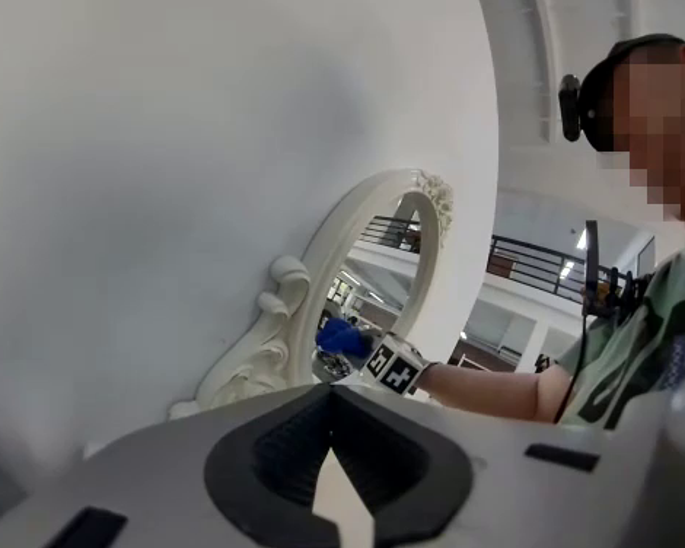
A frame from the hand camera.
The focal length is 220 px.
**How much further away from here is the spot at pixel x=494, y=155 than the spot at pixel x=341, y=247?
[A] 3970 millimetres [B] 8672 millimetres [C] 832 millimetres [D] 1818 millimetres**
[C]

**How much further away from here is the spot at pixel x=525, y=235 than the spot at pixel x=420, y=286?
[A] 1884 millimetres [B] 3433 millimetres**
[B]

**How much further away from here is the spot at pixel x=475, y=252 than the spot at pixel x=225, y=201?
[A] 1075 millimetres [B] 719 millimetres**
[A]

